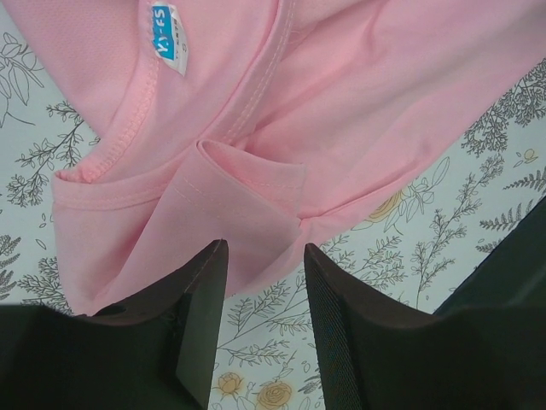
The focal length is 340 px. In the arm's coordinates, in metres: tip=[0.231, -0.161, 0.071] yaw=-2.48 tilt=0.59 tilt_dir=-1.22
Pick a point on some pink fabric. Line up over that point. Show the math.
Pink fabric: pixel (310, 107)
Spot straight below the gripper: (258, 238)
Offset right in the image ≈ 0.033 m
Offset up in the image ≈ 0.059 m
Image right, in the arm's axes = (cos(yaw), sin(yaw)) = (cos(-2.48), sin(-2.48)) = (-0.789, -0.614)
Image up, in the arm's axes = (-sin(yaw), cos(yaw)) = (0.614, -0.789)
Move = offset right × image right + offset up × image up = 0.033 × (-0.789, -0.614) + 0.059 × (0.614, -0.789) = (0.010, -0.067) m
Target = tip + move = (0.231, -0.161) + (0.010, -0.067) = (0.241, -0.228) m
Length of the move = √(0.010² + (-0.067)²) = 0.068 m
Lined up to begin with (within 0.02 m)? 0.068 ≥ 0.02, so no
